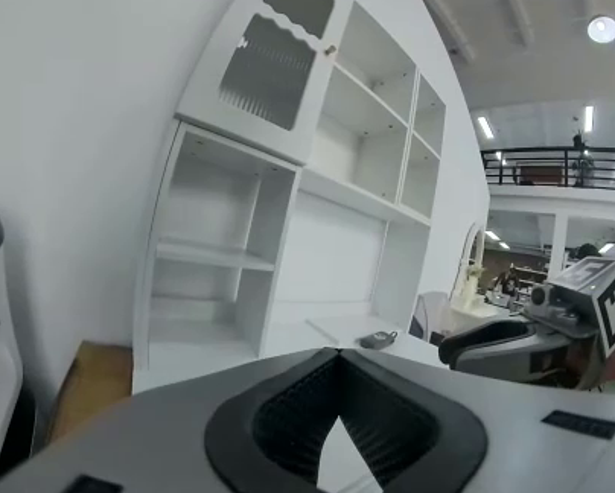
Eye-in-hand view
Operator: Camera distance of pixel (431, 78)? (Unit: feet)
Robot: approximately 3.9 ft
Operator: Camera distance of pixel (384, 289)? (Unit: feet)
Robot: approximately 3.6 ft
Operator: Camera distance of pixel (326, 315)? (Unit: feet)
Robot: approximately 3.2 ft
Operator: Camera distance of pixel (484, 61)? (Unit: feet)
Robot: approximately 10.7 ft
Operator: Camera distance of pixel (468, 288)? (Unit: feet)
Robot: approximately 6.1 ft
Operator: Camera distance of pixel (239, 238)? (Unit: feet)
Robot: approximately 2.4 ft
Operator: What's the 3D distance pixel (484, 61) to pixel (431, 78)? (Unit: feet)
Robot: approximately 15.4 ft
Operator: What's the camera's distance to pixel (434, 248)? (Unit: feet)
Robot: approximately 4.8 ft
